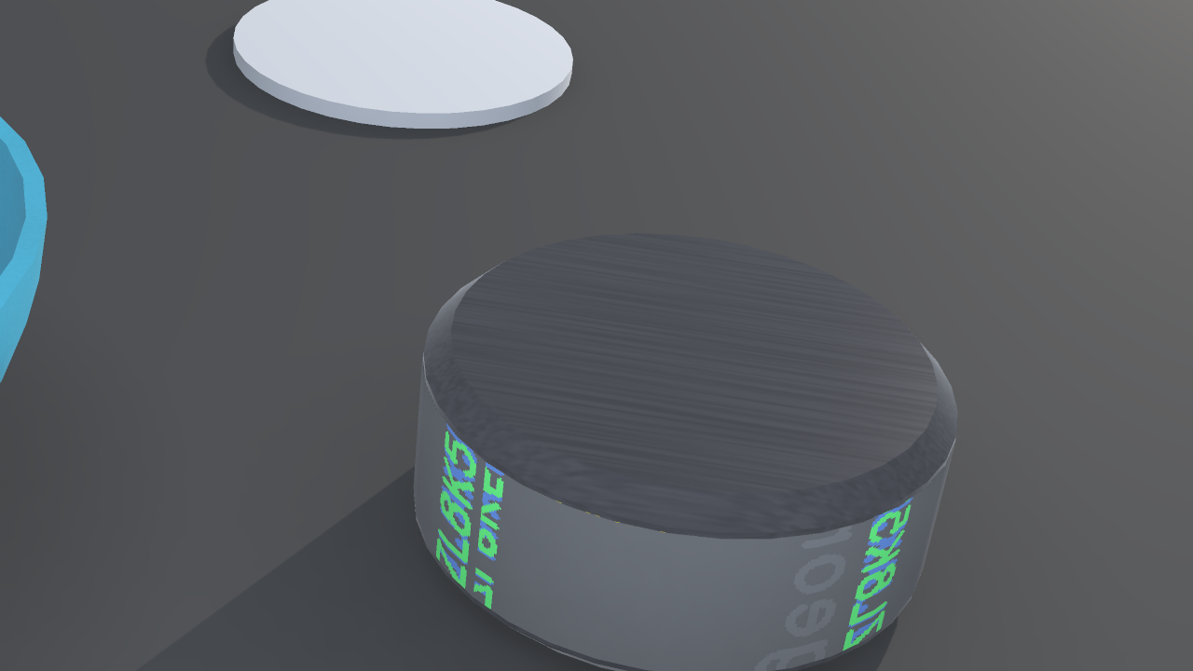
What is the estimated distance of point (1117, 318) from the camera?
0.381 m

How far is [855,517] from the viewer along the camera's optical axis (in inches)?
10.00

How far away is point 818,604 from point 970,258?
0.515ft

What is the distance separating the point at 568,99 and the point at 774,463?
0.210 m

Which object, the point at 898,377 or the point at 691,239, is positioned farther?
the point at 691,239

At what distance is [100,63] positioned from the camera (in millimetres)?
437

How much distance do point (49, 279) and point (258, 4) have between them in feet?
0.514

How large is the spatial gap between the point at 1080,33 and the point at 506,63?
0.612ft

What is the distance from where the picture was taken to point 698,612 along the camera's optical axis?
0.836ft

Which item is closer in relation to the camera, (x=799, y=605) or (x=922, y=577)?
(x=799, y=605)

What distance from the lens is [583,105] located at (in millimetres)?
447

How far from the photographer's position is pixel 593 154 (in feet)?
1.387

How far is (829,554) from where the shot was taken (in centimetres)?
25.5

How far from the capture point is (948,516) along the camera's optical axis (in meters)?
0.311

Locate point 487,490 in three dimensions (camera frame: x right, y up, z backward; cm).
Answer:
(-1.6, -2.3, -26.0)

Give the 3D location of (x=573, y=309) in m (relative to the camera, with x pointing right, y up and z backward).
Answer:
(-0.004, 0.004, -0.288)

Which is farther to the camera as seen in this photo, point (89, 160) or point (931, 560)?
point (89, 160)
